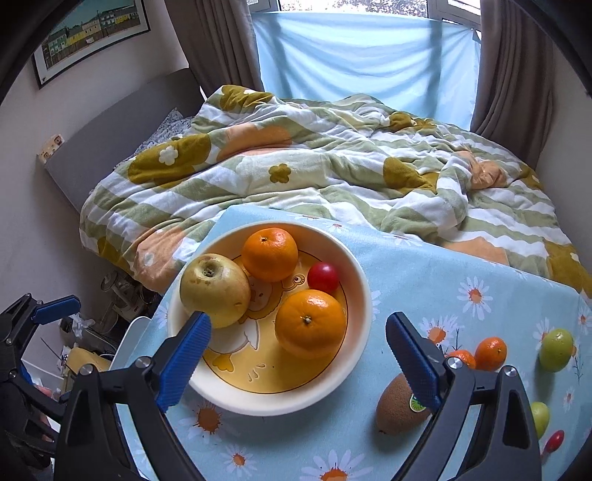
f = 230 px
Sweeping a ruler's edge bottom-to-top across the picture, which object does it meet first, the big orange at [311, 323] or the kiwi?
=> The kiwi
Suppose the picture is rotated 270 degrees counterclockwise. Is the kiwi then in the top or bottom half?
=> Bottom
If the picture were mirrored top-to-bottom, would the big orange at [311, 323] then sit nearer the bottom edge than the kiwi?
=> Yes
